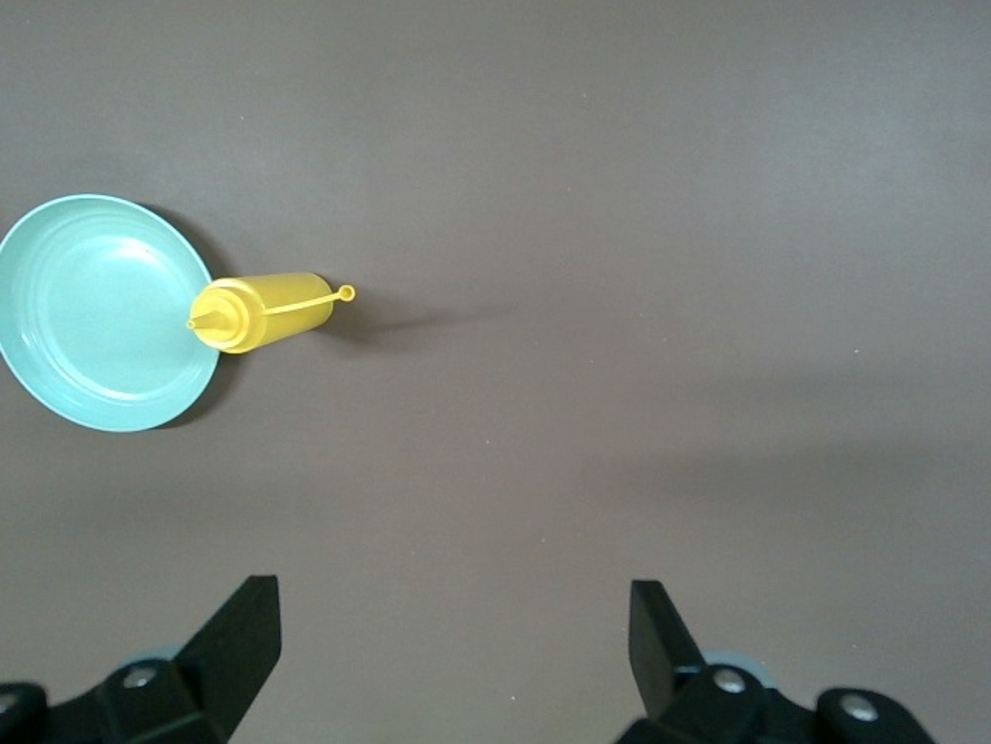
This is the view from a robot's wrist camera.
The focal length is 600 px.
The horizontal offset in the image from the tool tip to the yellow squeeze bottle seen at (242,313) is 147 millimetres to the left.
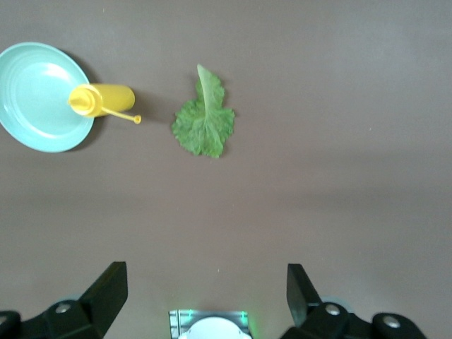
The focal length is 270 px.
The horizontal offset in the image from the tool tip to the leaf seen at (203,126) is 33 millimetres to the left.
